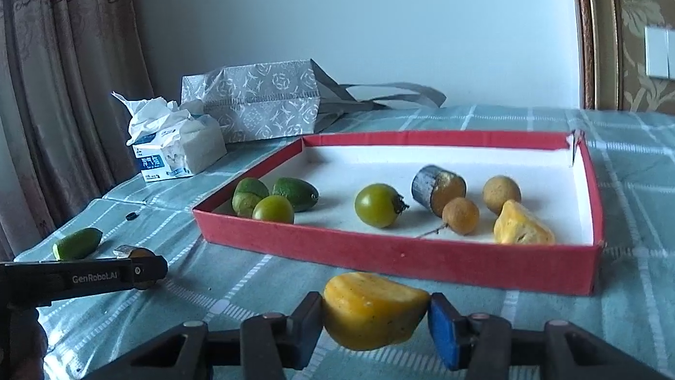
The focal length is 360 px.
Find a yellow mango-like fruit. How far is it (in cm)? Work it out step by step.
Pixel: (369, 311)
Opposite edges: (322, 298), (415, 329)
Apparent size = √((415 − 322)² + (329 − 298)²) = 98 px
Real size ≈ 3.7 cm
Depth = focal length × real size / apparent size = 360 × 3.7 / 98 = 13.6 cm
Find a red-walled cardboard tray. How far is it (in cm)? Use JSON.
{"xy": [553, 171], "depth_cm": 31.4}
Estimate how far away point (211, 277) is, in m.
0.259
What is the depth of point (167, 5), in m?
0.866
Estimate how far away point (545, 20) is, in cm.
57.6
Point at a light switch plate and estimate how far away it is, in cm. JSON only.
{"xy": [655, 37], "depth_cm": 43.1}
